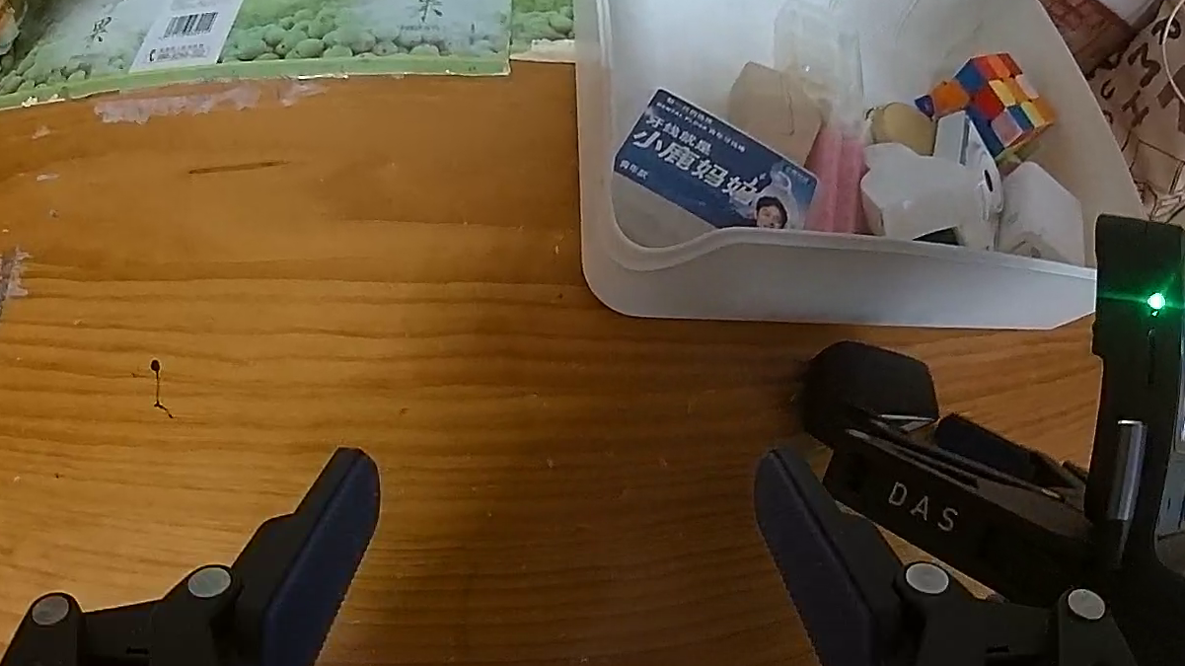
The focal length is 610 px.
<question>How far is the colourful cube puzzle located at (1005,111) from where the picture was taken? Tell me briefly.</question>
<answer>Around 10.4 inches.</answer>
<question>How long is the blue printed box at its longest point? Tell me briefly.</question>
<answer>Approximately 3.1 inches.</answer>
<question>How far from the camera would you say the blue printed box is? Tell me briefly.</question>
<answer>9.1 inches or so.</answer>
